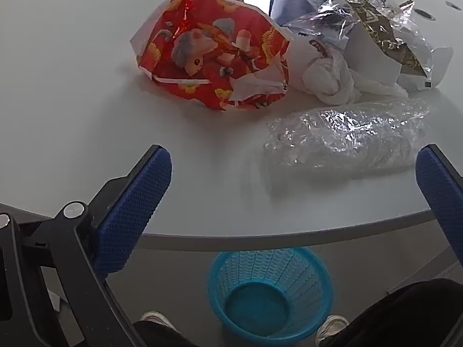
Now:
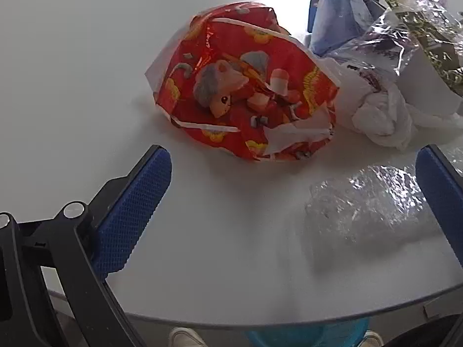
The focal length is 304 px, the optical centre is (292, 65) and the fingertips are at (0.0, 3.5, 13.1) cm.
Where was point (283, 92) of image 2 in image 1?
[246, 48]
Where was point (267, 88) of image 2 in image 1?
[233, 46]
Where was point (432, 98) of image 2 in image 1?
[373, 67]
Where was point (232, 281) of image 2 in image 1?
[203, 201]
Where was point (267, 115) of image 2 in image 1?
[233, 67]
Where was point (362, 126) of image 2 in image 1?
[311, 85]
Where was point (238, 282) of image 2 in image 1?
[208, 202]
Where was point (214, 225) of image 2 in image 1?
[188, 159]
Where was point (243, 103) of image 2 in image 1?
[213, 60]
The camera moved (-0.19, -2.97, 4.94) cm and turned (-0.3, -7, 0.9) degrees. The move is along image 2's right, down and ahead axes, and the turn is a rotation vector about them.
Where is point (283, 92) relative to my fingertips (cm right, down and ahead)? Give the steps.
Match in image 1: (246, 48)
Lens distortion: small
Corrected for the turn = (246, 48) rotated by (0.3, 7, -0.9) degrees = (283, 47)
Parallax in y = 47 - 92 = -45 px
Pixels from centre = 47 - 65 = -18 px
Depth = (focal length * move down - pixels from centre * move ahead) / parallax = (304 * (-2.97) - (-18) * 4.94) / (-45) = (-902.88 - (-88.92)) / (-45) = -813.96 / (-45) = 18.1 cm
Right of the camera = (x - centre x) * depth / focal length = (283 - 292) * 18.1 / 304 = -0.5 cm
Down from the camera = (y - centre y) * depth / focal length = (92 - 65) * 18.1 / 304 = 1.6 cm
From the fingertips = (right, down, depth) - fingertips = (-0.5, 1.6, 18.1) - (0.0, 3.5, 13.1) = (-0.5, -1.9, 5.0) cm
Would the fingertips close on that exact spot? no
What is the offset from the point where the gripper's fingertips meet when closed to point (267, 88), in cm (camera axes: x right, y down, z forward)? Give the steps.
Match in image 1: (233, 46)
Lens distortion: small
Corrected for the turn = (233, 46) rotated by (0.3, 7, -0.9) degrees = (271, 45)
Parallax in y = 45 - 88 = -43 px
Pixels from centre = 45 - 65 = -20 px
Depth = (focal length * move down - pixels from centre * move ahead) / parallax = (304 * (-2.97) - (-20) * 4.94) / (-43) = (-902.88 - (-98.8)) / (-43) = -804.08 / (-43) = 18.7 cm
Right of the camera = (x - centre x) * depth / focal length = (267 - 292) * 18.7 / 304 = -1.5 cm
Down from the camera = (y - centre y) * depth / focal length = (88 - 65) * 18.7 / 304 = 1.4 cm
From the fingertips = (right, down, depth) - fingertips = (-1.5, 1.4, 18.7) - (0.0, 3.5, 13.1) = (-1.5, -2.1, 5.6) cm
Would the fingertips close on that exact spot? no
